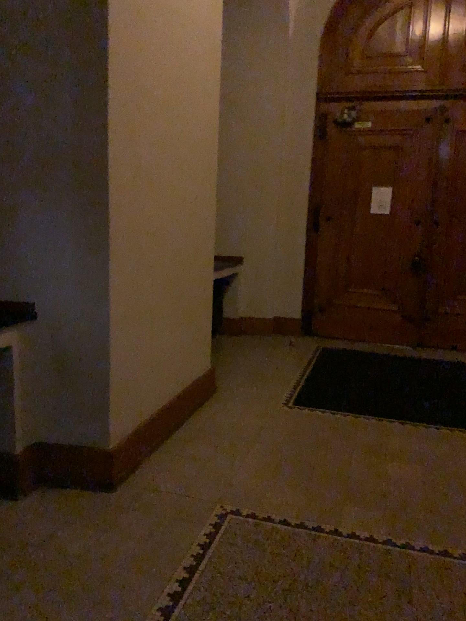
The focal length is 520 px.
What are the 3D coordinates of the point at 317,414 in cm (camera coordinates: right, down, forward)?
(63, 81, 376)

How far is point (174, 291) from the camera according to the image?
3.35m

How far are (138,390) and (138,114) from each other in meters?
1.49

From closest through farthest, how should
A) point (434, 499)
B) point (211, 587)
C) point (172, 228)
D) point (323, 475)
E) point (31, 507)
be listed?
point (211, 587) < point (31, 507) < point (434, 499) < point (323, 475) < point (172, 228)

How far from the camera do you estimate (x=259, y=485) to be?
272 cm

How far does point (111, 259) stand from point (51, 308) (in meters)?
0.39

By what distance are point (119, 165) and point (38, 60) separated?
58cm

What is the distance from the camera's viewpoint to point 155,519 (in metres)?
2.39

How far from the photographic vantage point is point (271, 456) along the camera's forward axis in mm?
3076

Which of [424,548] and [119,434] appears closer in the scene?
[424,548]

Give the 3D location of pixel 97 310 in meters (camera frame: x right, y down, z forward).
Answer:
(-0.67, 0.03, 2.56)

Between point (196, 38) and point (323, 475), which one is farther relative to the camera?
point (196, 38)

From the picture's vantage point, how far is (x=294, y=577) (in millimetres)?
2049

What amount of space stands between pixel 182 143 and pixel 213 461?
1.96 metres

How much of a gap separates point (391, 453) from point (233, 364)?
2.02 metres

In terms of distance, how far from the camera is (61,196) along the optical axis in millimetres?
2498

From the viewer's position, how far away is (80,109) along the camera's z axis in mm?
2414

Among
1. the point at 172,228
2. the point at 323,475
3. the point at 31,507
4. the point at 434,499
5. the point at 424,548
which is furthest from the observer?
the point at 172,228

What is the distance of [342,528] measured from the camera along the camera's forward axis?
2361 millimetres

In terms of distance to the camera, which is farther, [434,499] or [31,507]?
[434,499]

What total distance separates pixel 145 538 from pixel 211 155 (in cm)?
270

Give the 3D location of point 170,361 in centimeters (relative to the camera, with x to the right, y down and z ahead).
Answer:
(-40, 38, 335)

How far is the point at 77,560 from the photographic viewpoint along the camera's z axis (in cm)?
208
